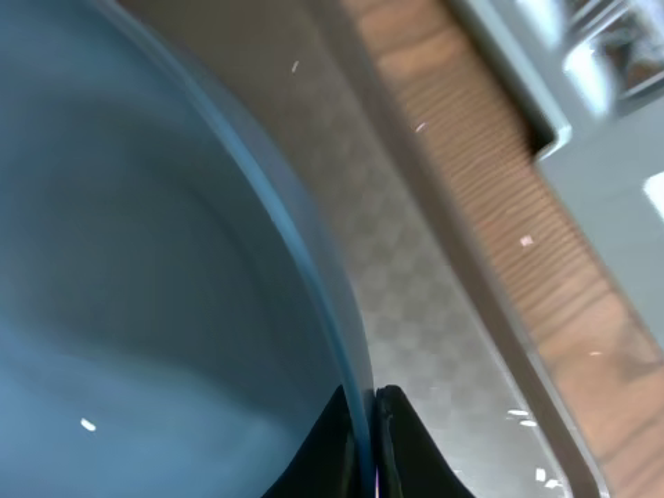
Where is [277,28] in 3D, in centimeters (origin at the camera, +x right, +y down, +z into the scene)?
(-2.9, -11.8, 24.2)

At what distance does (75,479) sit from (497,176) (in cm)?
23.5

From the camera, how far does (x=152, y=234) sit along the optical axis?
0.413ft

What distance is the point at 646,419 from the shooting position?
0.249m

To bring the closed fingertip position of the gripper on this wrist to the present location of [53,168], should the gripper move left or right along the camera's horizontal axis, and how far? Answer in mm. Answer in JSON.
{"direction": "left", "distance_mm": 81}

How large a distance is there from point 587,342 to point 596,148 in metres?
0.111

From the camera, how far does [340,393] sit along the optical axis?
3.45 inches

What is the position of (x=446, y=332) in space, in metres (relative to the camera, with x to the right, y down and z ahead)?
(0.061, 0.045, 0.236)

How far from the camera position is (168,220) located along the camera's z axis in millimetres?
124

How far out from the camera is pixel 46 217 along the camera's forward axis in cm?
13.0

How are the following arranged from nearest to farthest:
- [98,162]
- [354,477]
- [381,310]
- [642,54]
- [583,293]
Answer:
[354,477], [98,162], [642,54], [381,310], [583,293]

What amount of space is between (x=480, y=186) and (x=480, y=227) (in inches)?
0.95

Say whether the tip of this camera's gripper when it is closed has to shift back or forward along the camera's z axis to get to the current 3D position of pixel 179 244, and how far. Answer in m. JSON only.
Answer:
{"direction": "forward", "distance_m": 0.030}

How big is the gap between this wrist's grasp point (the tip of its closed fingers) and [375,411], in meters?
0.015

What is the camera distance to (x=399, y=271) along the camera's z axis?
0.236 m

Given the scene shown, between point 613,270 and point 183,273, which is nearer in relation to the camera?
point 183,273

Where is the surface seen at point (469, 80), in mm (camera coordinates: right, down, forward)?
(81, -99, 258)

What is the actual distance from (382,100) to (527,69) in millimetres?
76

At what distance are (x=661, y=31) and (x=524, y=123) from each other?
10.1 cm

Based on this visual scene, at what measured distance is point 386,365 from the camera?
0.228 meters

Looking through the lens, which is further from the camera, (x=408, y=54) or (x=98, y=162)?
(x=408, y=54)

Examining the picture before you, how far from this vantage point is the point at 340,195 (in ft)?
0.774

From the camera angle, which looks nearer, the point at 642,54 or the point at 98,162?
the point at 98,162

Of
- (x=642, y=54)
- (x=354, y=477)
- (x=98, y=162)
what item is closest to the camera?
(x=354, y=477)

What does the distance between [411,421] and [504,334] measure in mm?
186

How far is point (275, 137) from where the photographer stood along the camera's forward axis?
0.235m

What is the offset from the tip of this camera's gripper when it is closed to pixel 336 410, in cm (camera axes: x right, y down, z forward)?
(-0.5, -0.5, -1.5)
